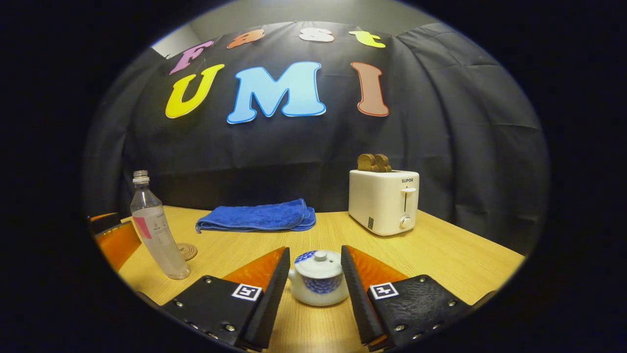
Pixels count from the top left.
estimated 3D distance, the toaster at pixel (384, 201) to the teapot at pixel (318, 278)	0.246 metres
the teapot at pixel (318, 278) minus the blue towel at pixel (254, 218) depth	-0.278 metres
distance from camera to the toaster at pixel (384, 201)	0.315 metres
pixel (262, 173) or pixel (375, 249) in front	Pixel (375, 249)
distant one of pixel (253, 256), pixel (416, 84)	Pixel (416, 84)
